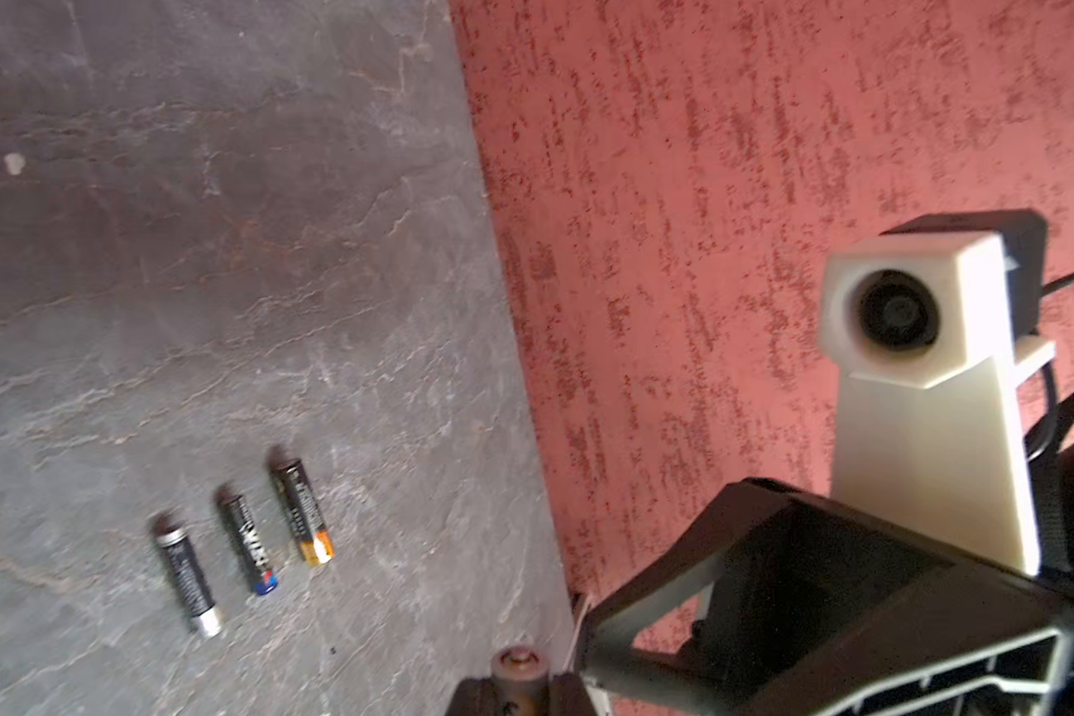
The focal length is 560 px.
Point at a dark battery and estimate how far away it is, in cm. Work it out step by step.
Position in the image: (237, 511)
Opposite edges: (224, 485), (269, 592)
Size in pixels = sqrt((269 - 224)**2 + (592 - 485)**2) = 116 px
True size ~ 4.8 cm
Depth = focal length * true size / size in pixels = 560 * 4.8 / 116 = 23.2 cm
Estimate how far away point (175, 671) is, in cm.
20.8
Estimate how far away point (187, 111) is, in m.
0.25
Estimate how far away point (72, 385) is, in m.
0.19
